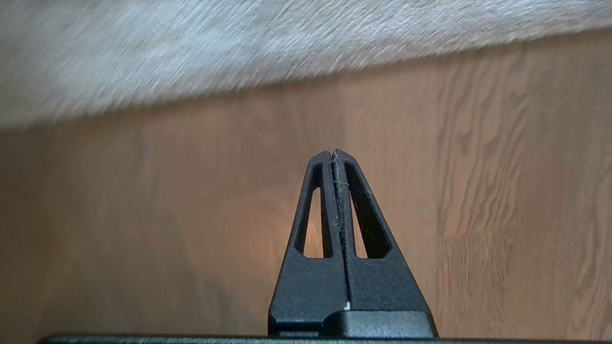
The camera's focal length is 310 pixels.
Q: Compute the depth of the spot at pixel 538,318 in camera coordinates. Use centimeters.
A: Depth: 54.5 centimeters.
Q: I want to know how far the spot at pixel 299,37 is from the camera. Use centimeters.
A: I'd say 35.1 centimeters.
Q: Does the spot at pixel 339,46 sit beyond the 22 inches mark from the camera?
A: No
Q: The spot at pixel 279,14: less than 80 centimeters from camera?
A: Yes
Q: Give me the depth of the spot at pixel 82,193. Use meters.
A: Around 0.409 meters.
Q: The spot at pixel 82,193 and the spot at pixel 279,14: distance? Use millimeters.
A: They're about 345 millimeters apart.
